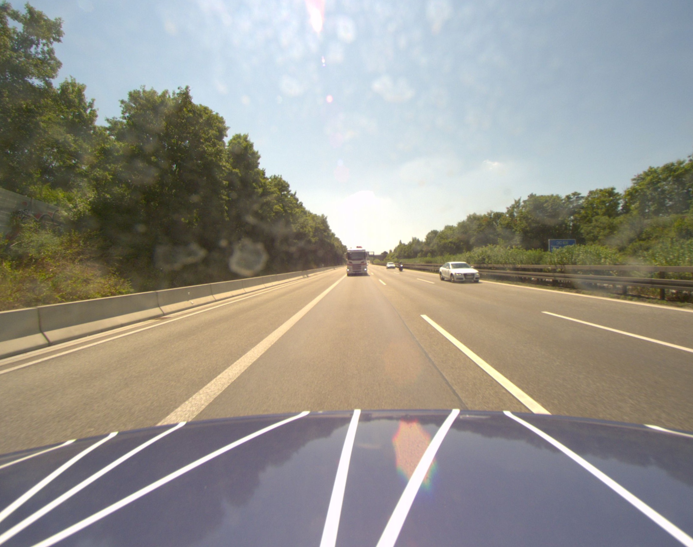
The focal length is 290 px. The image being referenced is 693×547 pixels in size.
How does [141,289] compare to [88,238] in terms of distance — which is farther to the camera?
[88,238]

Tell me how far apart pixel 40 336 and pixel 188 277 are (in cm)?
1251

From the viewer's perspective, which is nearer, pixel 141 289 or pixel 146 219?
pixel 141 289

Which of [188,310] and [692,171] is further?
[692,171]

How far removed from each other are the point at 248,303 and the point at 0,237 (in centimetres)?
864

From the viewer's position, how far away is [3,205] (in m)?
11.1

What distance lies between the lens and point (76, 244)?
13224 millimetres

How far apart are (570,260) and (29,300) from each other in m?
20.6

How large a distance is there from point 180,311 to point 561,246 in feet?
169

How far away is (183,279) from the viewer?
1750cm

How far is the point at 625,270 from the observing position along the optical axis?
33.6 ft

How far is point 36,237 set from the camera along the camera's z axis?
12788 millimetres

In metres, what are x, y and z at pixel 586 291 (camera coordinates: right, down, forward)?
(10.74, 0.78, 12.61)

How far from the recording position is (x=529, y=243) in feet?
171

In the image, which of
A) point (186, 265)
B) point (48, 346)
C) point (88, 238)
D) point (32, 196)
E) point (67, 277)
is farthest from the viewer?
point (186, 265)

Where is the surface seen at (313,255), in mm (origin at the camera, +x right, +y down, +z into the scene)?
(-7632, -4360, 68372)

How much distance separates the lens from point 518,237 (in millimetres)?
53526

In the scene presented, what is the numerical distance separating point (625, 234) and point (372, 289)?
41.9 metres

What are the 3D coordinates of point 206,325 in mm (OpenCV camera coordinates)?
(-4099, 1503, 8790)

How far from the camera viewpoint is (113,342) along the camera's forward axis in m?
7.12

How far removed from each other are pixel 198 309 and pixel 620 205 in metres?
66.0

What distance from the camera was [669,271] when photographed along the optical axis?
8.72m

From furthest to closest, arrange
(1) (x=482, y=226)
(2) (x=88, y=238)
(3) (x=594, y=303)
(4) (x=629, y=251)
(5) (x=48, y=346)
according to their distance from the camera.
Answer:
(1) (x=482, y=226) → (4) (x=629, y=251) → (2) (x=88, y=238) → (3) (x=594, y=303) → (5) (x=48, y=346)
